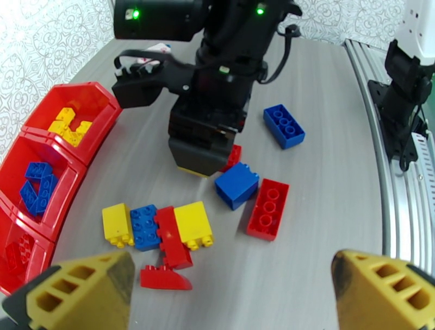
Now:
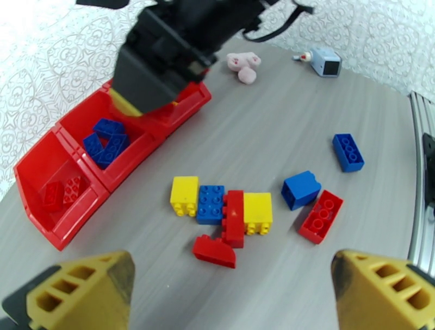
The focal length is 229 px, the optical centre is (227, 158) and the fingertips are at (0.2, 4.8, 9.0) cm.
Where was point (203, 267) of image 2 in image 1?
[161, 295]
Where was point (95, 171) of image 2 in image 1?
[33, 226]
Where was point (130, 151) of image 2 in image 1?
[57, 193]
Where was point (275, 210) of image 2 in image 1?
[214, 216]
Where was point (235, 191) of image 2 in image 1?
[164, 209]
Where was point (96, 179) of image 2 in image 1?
[37, 234]
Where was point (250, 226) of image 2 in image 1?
[191, 244]
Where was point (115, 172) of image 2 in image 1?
[51, 220]
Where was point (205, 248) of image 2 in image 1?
[152, 279]
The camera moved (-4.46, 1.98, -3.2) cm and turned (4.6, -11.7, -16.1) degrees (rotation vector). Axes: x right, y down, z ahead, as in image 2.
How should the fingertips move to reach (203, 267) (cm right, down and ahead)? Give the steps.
In image 1: (161, 295)
Lens distortion: too large to triangulate
Depth by eye: about 24.0 cm
Right of the camera: about -2.8 cm
Down from the camera: about 12.7 cm
Offset = (right, down, depth) - fingertips = (-2.8, 12.7, 24.0) - (0.2, 4.8, 9.0) = (-3.0, 7.9, 15.0) cm
Would the fingertips close on that exact spot? no
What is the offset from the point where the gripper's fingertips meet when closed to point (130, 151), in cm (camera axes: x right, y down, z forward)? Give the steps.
In image 1: (57, 193)
Lens distortion: too large to triangulate
Depth by eye: about 30.6 cm
Right of the camera: about -14.0 cm
Down from the camera: about -1.0 cm
Offset = (right, down, depth) - fingertips = (-14.0, -1.0, 30.6) - (0.2, 4.8, 9.0) = (-14.2, -5.8, 21.6) cm
Would the fingertips close on that exact spot? no
